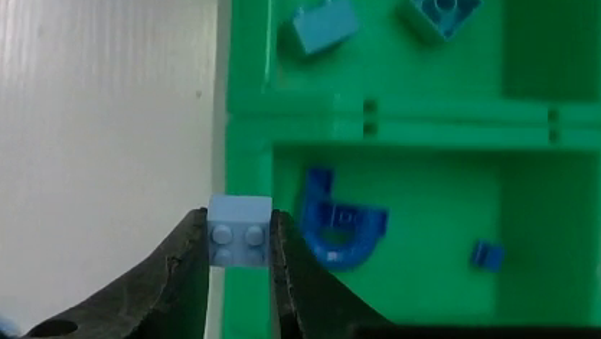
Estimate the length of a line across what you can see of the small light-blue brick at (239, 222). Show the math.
Physical size ≈ 1.7 cm
Endpoints: (238, 266), (240, 196)
Size in pixels = √((240 − 238)² + (266 − 196)²) = 70 px
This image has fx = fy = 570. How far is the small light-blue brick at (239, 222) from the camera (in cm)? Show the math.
Depth = focal length × physical size ÷ size in pixels = 570 × 1.7 ÷ 70 = 13.8 cm
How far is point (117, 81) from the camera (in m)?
0.300
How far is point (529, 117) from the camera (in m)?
0.255
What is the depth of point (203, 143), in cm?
30.8
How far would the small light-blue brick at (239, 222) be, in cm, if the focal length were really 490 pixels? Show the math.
Depth = focal length × physical size ÷ size in pixels = 490 × 1.7 ÷ 70 = 11.9 cm
